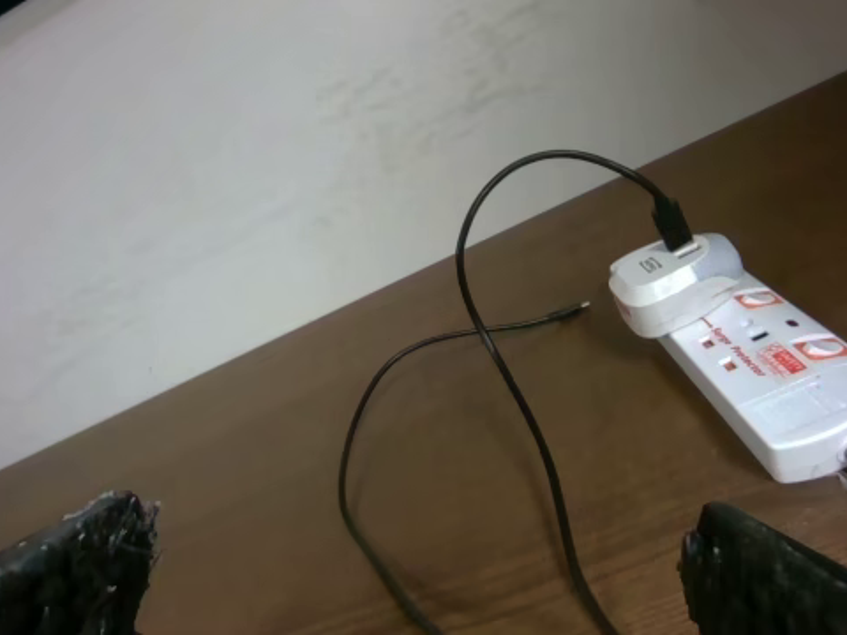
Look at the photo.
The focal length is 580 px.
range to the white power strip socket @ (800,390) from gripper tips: 24 centimeters.
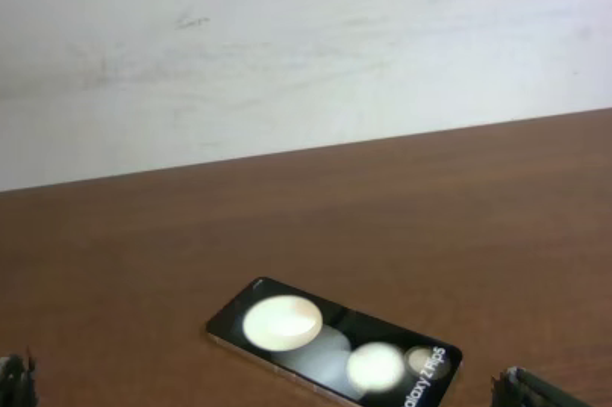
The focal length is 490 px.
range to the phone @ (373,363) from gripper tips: 23 centimeters.
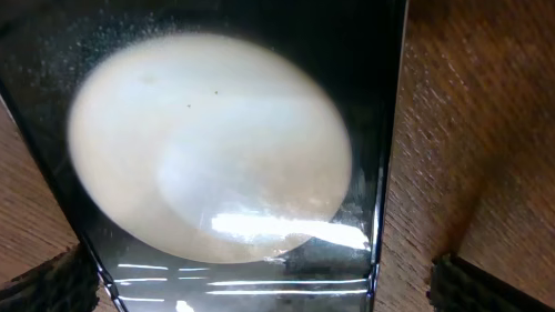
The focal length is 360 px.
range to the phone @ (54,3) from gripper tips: 8 centimeters.
